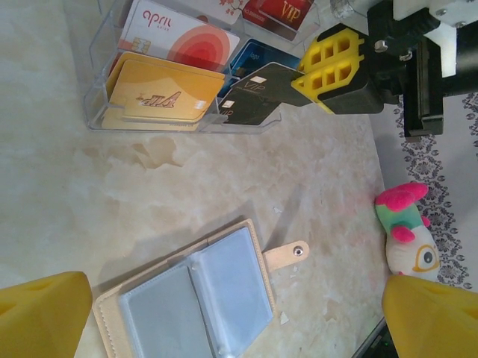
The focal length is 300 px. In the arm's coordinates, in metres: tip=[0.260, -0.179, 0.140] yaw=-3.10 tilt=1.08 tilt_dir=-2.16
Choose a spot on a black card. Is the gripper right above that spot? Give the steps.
Black card: at (269, 82)
Spot straight below the gripper: (78, 285)
Offset right in the picture ≈ 0.087 m
Offset up in the picture ≈ 0.153 m
Picture right, in the arm's axes = (cos(yaw), sin(yaw)) = (cos(-3.10), sin(-3.10)) = (-0.999, -0.042)
Picture up, in the arm's axes = (-sin(yaw), cos(yaw)) = (0.042, -0.999)
Move = offset right × picture right + offset up × picture up = 0.087 × (-0.999, -0.042) + 0.153 × (0.042, -0.999) = (-0.080, -0.157) m
Goal = tip + move = (0.260, -0.179) + (-0.080, -0.157) = (0.180, -0.336) m
Distance to move = √((-0.080)² + (-0.157)²) = 0.176 m
Lined up (within 0.02 m)? 0.176 ≥ 0.02, so no
